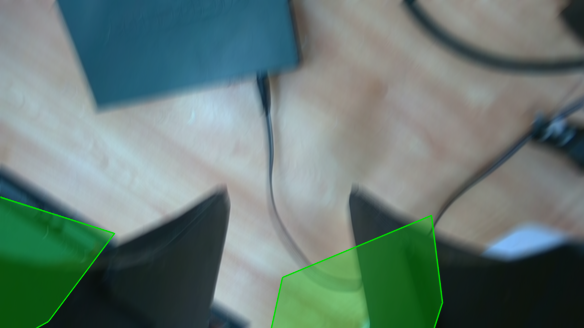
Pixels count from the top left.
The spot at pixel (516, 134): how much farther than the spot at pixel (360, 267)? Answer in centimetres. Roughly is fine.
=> 8 cm
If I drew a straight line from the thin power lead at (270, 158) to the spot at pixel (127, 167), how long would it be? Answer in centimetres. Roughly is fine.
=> 14 cm
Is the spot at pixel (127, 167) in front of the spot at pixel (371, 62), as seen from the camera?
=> No
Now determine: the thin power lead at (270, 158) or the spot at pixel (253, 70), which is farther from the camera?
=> The thin power lead at (270, 158)
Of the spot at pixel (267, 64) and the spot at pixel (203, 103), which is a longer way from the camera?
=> The spot at pixel (203, 103)
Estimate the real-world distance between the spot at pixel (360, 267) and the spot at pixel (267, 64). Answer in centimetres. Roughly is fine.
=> 14 cm
